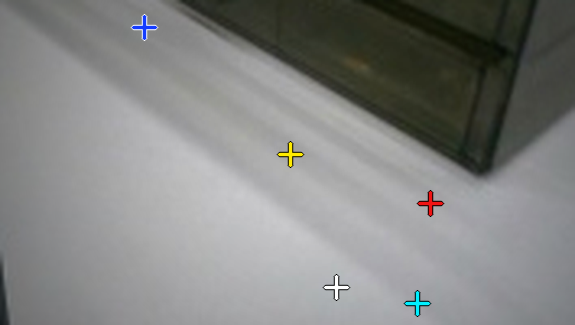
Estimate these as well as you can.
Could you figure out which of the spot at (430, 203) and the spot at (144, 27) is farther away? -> The spot at (144, 27)
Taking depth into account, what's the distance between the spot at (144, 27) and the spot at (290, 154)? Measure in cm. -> 8.4 centimeters
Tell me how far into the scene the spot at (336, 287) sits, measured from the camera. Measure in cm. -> 16.3 centimeters
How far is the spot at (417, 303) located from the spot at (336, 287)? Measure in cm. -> 1.9 centimeters
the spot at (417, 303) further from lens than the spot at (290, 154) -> Nope
